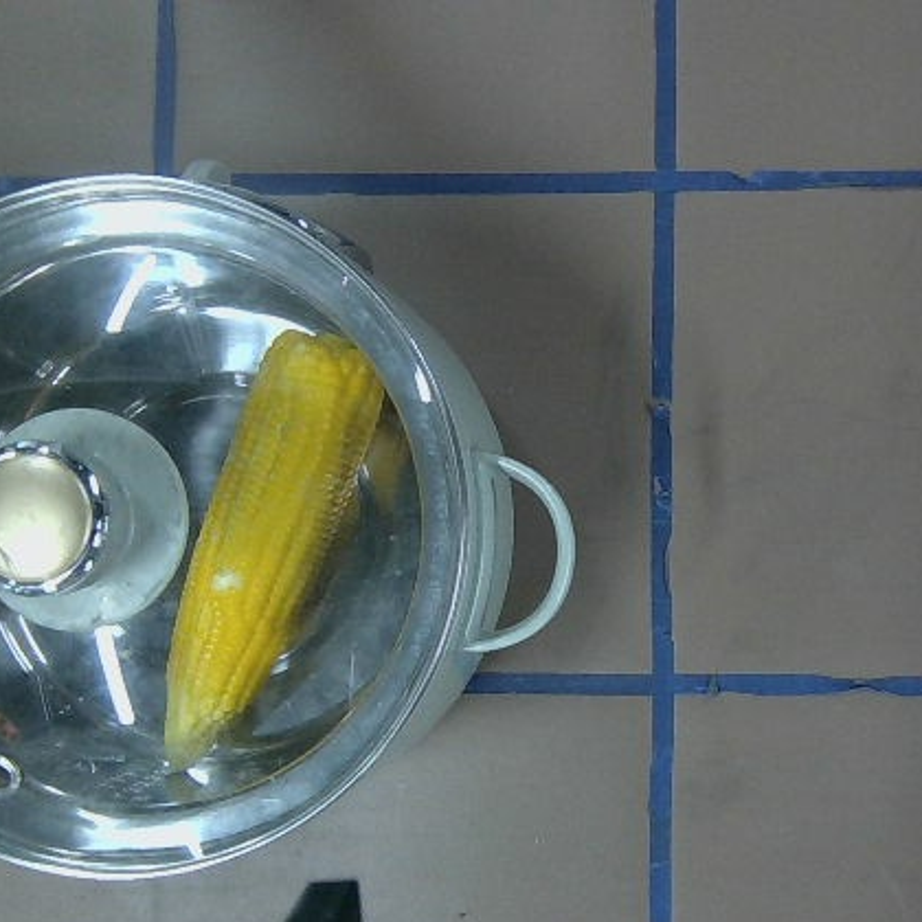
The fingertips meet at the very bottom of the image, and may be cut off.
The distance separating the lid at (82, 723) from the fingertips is 34 cm.
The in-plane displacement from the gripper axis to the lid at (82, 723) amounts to 22 cm left and 5 cm down.
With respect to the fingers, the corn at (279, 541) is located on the left.
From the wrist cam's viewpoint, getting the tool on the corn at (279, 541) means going up.
